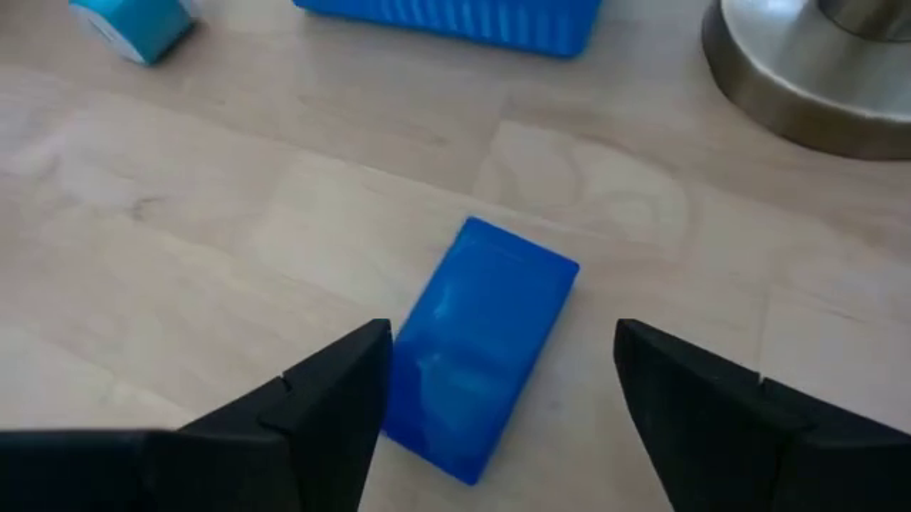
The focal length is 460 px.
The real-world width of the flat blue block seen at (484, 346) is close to 3.3cm.
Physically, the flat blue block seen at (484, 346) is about 6.0cm in length.
